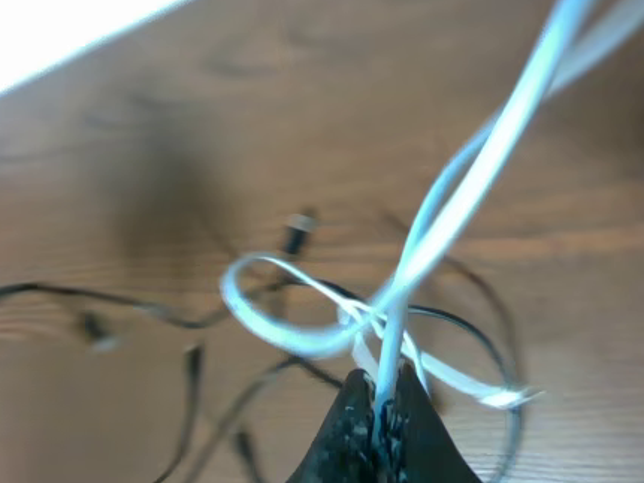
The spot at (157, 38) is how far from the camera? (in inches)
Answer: About 22.1 inches.
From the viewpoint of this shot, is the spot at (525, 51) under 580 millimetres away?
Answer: Yep.
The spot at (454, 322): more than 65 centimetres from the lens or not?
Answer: Nope.
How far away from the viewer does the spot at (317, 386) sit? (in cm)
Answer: About 37.0 centimetres.
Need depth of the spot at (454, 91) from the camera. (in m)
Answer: About 0.359 metres.
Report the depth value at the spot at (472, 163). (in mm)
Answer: About 345 millimetres.
